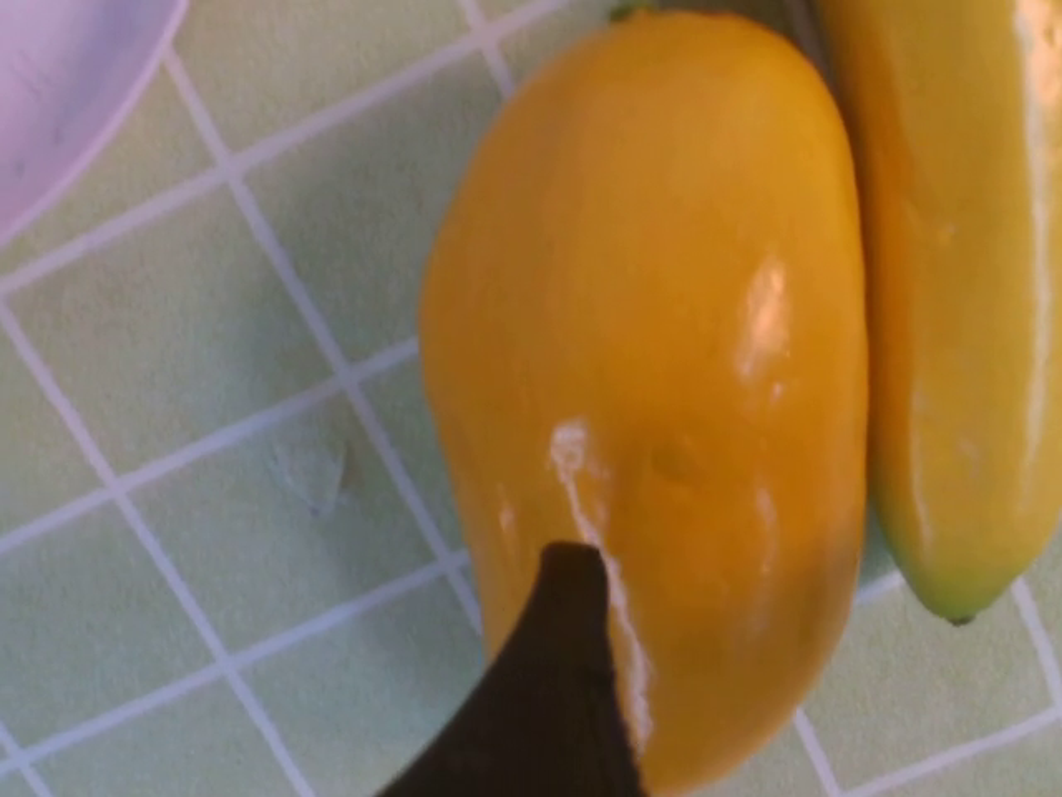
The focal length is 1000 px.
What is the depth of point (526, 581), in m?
0.136
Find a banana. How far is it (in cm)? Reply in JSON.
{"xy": [956, 298], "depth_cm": 14.1}
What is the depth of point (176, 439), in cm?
18.5
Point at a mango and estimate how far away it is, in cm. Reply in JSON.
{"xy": [664, 364], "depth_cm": 12.3}
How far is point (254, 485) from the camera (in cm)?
18.7
